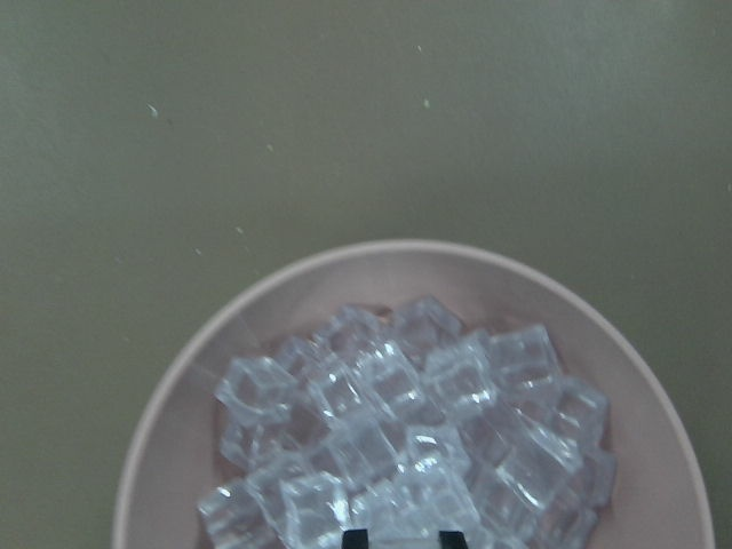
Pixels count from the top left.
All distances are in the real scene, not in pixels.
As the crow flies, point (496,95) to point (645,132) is nine centimetres.
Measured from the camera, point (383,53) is thirty-one centimetres away.
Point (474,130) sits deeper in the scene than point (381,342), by seven centimetres.
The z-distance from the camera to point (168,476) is twenty centimetres.
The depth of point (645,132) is thirty centimetres.
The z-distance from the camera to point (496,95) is thirty-one centimetres.
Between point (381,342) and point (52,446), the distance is eighteen centimetres.
